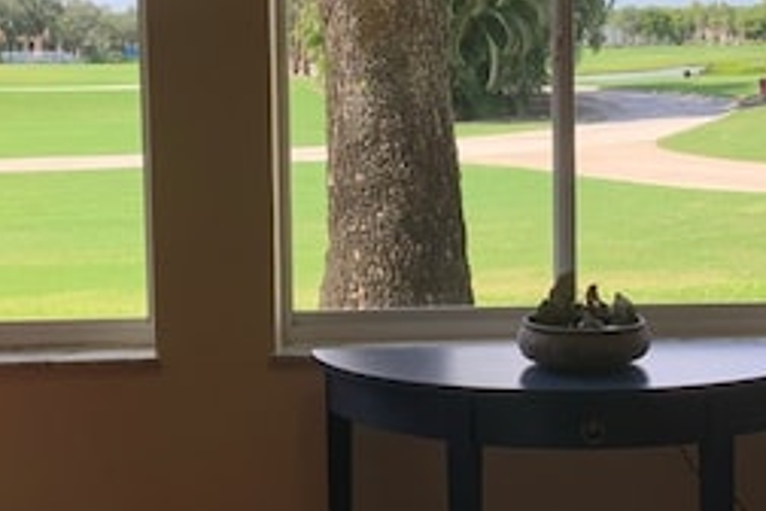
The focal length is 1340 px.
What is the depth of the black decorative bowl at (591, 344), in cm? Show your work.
Edge pixels: (517, 346), (649, 346)
Real size ≈ 24.0 cm
Size in the image = 649 - 517 = 132 px
Depth = focal length · real size / size in the image = 1340 · 24.0 / 132 = 243.6 cm
